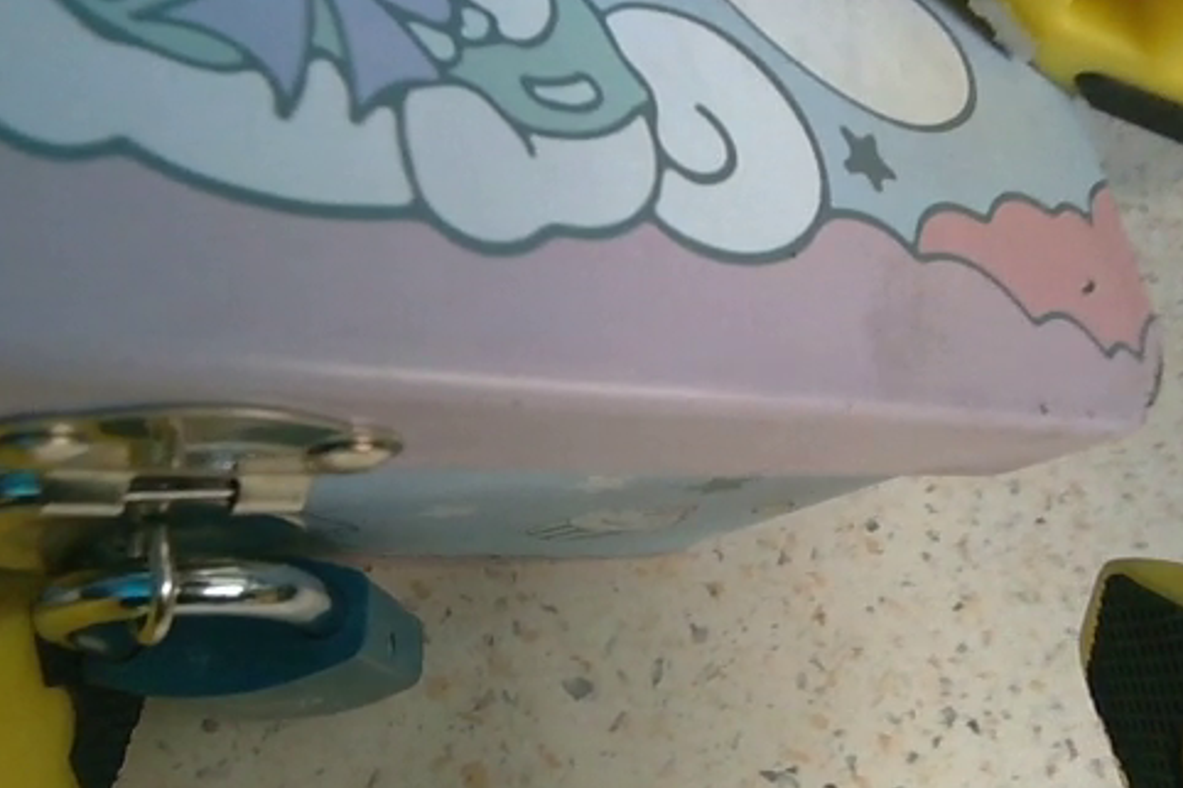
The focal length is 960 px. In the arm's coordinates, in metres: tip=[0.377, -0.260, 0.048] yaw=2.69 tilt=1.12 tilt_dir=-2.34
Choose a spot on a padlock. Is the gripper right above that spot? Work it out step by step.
Padlock: at (263, 639)
Spot straight below the gripper: (459, 656)
Gap right in the image ~ -0.030 m
Gap up in the image ~ -0.005 m
Image right, in the arm's axes = (cos(yaw), sin(yaw)) = (cos(2.69), sin(2.69)) = (-0.900, 0.436)
Image up, in the arm's axes = (-sin(yaw), cos(yaw)) = (-0.436, -0.900)
Move = gap right * image right + gap up * image up = -0.030 * (-0.900, 0.436) + (-0.005) * (-0.436, -0.900) = (0.029, -0.009) m
New position = tip + move = (0.377, -0.260) + (0.029, -0.009) = (0.406, -0.269) m
Distance to move = sqrt(0.029**2 + (-0.009)**2) = 0.030 m
Lined up (within 0.02 m)? 0.030 >= 0.02, so no
